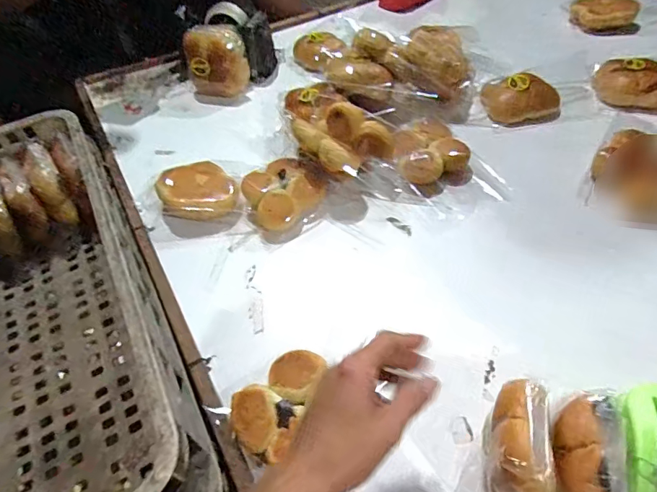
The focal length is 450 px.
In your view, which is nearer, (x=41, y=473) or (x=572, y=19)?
(x=41, y=473)

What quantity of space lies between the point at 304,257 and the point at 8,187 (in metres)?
0.45

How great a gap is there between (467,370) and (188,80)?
0.81 metres

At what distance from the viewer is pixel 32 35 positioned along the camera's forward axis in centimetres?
80.0

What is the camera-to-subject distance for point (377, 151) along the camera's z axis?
0.66m

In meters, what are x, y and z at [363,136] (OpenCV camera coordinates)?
(0.051, -0.161, 0.660)

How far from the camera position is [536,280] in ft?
1.94

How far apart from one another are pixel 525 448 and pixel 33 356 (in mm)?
603

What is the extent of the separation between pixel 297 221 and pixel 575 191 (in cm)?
41.1

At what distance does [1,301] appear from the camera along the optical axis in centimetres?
66.3

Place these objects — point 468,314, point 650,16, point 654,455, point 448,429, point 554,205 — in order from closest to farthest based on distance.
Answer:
1. point 654,455
2. point 448,429
3. point 468,314
4. point 554,205
5. point 650,16

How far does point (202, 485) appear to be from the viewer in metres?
0.46

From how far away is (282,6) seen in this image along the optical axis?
1109 millimetres

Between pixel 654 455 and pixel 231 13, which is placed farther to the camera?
pixel 231 13

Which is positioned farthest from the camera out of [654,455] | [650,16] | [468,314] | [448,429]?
[650,16]

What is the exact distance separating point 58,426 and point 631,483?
590 millimetres

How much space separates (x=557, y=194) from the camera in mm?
660

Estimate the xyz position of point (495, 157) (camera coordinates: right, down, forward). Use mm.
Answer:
(264, -139, 709)

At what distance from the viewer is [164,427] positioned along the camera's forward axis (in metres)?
0.37

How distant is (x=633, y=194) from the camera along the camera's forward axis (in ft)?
2.11

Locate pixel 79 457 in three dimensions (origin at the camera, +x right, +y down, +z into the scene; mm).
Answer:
(-285, 241, 513)

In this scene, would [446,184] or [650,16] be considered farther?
[650,16]

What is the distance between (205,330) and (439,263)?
318 millimetres
